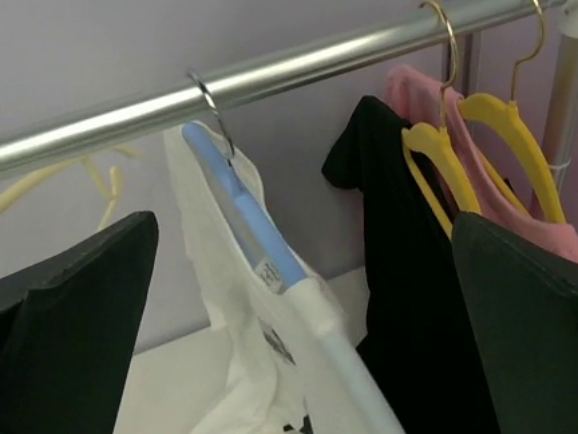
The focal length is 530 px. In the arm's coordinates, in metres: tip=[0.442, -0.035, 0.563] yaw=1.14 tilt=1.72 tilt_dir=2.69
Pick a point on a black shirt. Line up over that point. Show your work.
Black shirt: pixel (418, 348)
Spot straight below the gripper: (350, 417)
Gap right in the image ≈ 0.052 m
Gap up in the image ≈ 0.160 m
Image right, in the arm's axes = (cos(yaw), sin(yaw)) = (cos(1.14), sin(1.14)) = (0.418, 0.909)
Image up, in the arm's axes = (-sin(yaw), cos(yaw)) = (-0.909, 0.418)
Move = gap right × image right + gap up × image up = 0.052 × (0.418, 0.909) + 0.160 × (-0.909, 0.418) = (-0.124, 0.114) m
Target = tip + move = (0.442, -0.035) + (-0.124, 0.114) = (0.318, 0.079) m
Distance to move = √((-0.124)² + 0.114²) = 0.168 m
Lined up to begin with (within 0.02 m)? 0.168 ≥ 0.02, so no
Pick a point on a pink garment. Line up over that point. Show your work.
Pink garment: pixel (412, 91)
Spot straight below the gripper: (350, 417)
Gap right in the image ≈ 0.071 m
Gap up in the image ≈ 0.297 m
Image right, in the arm's axes = (cos(yaw), sin(yaw)) = (cos(1.14), sin(1.14)) = (0.418, 0.909)
Image up, in the arm's axes = (-sin(yaw), cos(yaw)) = (-0.909, 0.418)
Move = gap right × image right + gap up × image up = 0.071 × (0.418, 0.909) + 0.297 × (-0.909, 0.418) = (-0.240, 0.189) m
Target = tip + move = (0.442, -0.035) + (-0.240, 0.189) = (0.202, 0.154) m
Distance to move = √((-0.240)² + 0.189²) = 0.305 m
Lined up to begin with (within 0.02 m)? 0.305 ≥ 0.02, so no
